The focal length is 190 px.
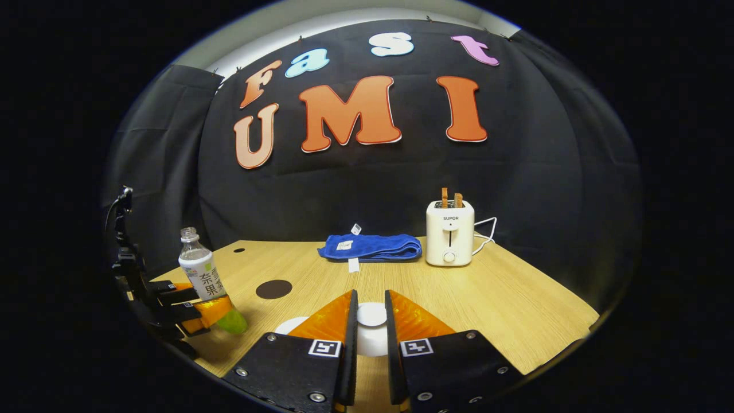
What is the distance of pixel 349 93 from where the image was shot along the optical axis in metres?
0.536

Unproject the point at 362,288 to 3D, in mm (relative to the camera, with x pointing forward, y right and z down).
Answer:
(353, -12, 182)

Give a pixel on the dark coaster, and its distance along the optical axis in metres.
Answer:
[273,289], 0.348 metres

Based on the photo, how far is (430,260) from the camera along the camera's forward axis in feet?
1.373

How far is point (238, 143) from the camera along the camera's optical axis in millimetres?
664

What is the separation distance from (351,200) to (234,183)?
1.992ft

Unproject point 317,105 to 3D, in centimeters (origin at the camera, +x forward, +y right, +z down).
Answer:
(56.6, -19.1, -45.6)

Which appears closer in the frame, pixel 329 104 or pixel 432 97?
pixel 432 97

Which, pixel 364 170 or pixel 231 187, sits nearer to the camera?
pixel 364 170

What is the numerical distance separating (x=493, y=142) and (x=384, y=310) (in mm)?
628

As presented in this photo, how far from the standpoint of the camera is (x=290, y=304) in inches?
11.60

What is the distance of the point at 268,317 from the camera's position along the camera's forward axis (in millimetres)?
244

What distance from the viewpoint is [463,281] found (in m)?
0.320

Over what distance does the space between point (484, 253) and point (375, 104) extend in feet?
2.063

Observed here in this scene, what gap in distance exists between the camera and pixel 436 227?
1.295 ft

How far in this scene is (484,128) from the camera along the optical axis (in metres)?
0.456

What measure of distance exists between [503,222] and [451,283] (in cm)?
39.1

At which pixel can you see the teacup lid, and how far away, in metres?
[371, 315], 0.112 metres

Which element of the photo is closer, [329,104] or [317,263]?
[317,263]
